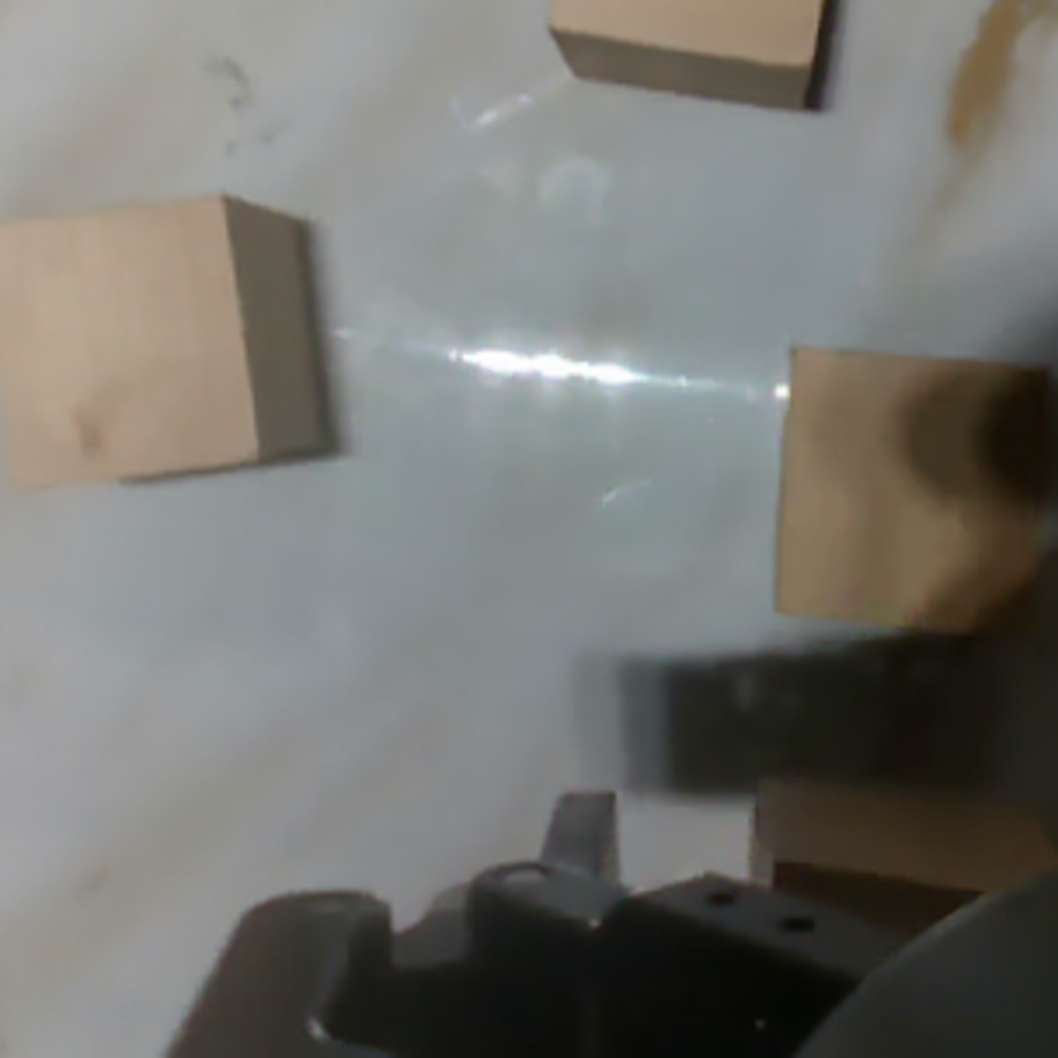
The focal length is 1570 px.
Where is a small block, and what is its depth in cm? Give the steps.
Pixel: (910, 429)
Edges: (902, 629), (920, 358)
Size in the image = sqrt((920 - 902)**2 + (629 - 358)**2) = 272 px
Actual size ~ 5.0 cm
Distance = focal length * actual size / size in the image = 1570 * 5.0 / 272 = 28.9 cm
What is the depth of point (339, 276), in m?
0.343
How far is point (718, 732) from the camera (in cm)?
34.4
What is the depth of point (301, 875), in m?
0.348
